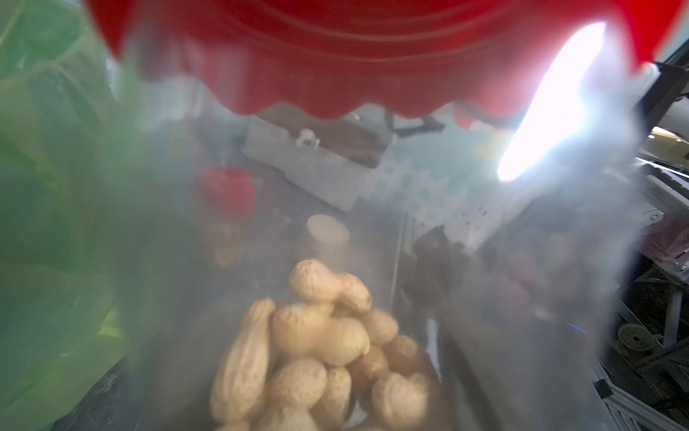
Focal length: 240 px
Guess how far point (620, 416) is from the lens. Answer in mm. Just the number. 498
Could you estimate how far point (484, 381) is from the camera (mm)? Just the number. 64
In this picture, how far from the camera is point (477, 356) (mm)? Just the number. 70
